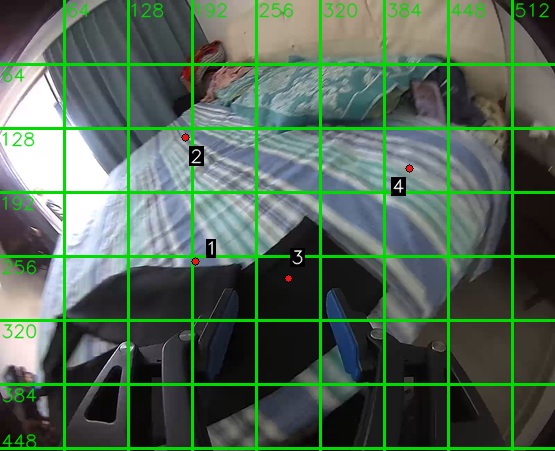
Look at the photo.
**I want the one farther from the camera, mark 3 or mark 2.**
mark 2

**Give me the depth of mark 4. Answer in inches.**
10.6 inches

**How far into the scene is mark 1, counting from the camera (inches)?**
12.6 inches

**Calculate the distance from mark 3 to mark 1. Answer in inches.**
6.7 inches

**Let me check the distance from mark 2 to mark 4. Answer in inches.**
38.1 inches

